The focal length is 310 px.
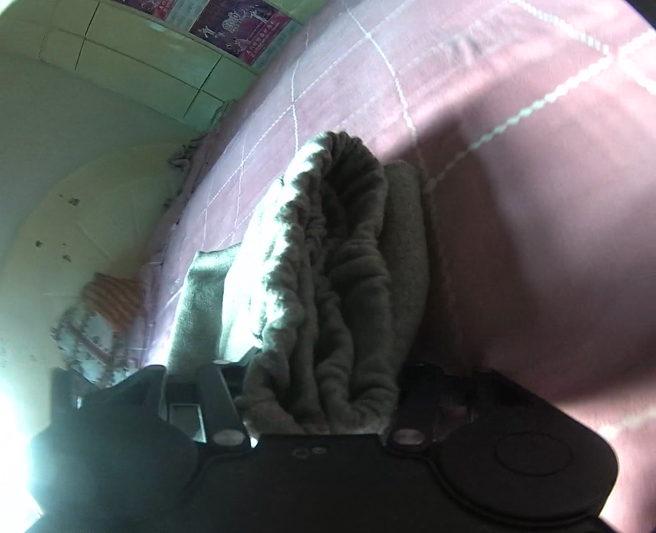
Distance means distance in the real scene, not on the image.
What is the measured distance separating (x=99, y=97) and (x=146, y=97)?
36.1 centimetres

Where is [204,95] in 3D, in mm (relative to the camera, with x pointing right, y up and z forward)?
(-807, 1219, 1642)

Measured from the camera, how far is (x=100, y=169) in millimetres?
1228

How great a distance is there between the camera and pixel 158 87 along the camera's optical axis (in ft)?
4.955

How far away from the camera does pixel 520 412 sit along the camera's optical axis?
5.8 cm

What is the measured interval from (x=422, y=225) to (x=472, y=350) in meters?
0.061

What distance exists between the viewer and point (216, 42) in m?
1.324

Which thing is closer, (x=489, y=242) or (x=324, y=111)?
(x=489, y=242)

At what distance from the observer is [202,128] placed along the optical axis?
1.862 m

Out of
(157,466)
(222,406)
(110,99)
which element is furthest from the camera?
(110,99)

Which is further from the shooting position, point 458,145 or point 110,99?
point 110,99

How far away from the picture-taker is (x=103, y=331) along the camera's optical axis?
82.6 cm

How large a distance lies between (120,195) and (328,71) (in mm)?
1408

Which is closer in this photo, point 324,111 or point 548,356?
point 548,356

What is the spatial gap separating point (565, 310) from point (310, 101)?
40.9cm

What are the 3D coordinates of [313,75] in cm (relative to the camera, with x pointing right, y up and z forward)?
(-2.1, 33.6, 42.2)

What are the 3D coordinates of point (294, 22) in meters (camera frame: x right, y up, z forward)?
(-0.181, 1.452, 1.263)

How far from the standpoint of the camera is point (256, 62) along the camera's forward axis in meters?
1.483

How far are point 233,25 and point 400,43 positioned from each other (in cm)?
168.7

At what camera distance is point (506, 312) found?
0.102 meters

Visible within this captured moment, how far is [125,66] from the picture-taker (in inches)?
51.05

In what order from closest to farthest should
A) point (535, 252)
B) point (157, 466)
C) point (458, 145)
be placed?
point (157, 466) < point (535, 252) < point (458, 145)

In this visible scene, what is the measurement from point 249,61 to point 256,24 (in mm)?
261
